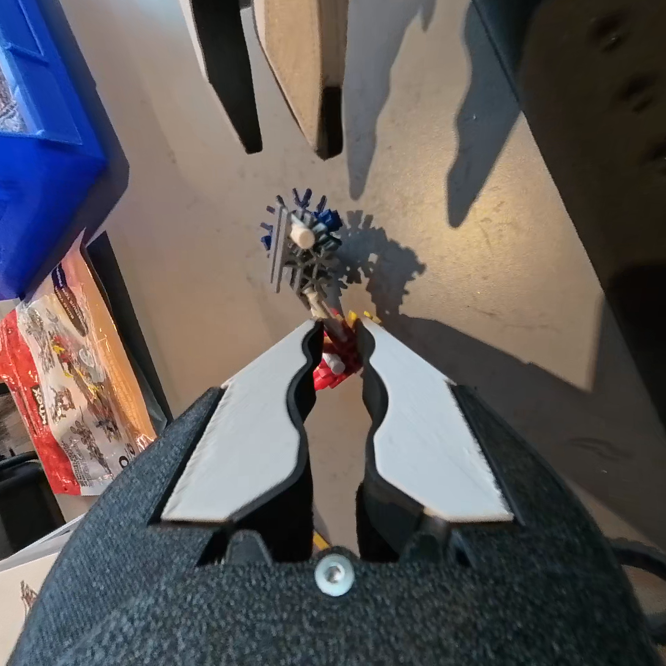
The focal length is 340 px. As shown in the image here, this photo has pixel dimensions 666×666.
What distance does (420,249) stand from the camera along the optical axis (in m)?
0.17

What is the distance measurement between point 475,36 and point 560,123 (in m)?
0.06

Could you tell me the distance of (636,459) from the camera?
14.1 centimetres

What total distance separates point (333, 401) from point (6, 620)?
193 millimetres

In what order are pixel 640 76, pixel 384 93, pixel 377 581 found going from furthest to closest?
pixel 384 93 > pixel 640 76 > pixel 377 581

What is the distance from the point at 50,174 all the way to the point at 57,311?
141 mm

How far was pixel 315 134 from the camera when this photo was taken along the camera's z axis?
0.09 metres

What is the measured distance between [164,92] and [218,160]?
2.59 inches

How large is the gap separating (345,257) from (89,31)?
27.0 centimetres

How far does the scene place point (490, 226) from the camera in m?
0.16

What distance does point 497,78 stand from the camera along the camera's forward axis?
0.15m

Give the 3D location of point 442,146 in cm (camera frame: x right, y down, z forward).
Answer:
(5.1, -8.5, 16.3)

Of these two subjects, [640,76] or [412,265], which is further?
[412,265]

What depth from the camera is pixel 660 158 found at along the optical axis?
0.363 ft

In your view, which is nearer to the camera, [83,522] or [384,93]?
[83,522]

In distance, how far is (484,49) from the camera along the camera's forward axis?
0.490ft

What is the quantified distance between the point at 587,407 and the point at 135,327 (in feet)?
1.12

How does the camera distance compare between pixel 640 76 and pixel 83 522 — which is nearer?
pixel 83 522

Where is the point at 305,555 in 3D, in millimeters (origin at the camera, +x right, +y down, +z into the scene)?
(-20, 170, 247)

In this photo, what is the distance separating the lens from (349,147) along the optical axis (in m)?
0.19

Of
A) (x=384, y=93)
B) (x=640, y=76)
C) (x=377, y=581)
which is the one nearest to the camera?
(x=377, y=581)

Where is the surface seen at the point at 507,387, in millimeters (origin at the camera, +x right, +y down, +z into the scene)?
(86, 27, 163)

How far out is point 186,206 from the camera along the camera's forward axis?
0.26 m
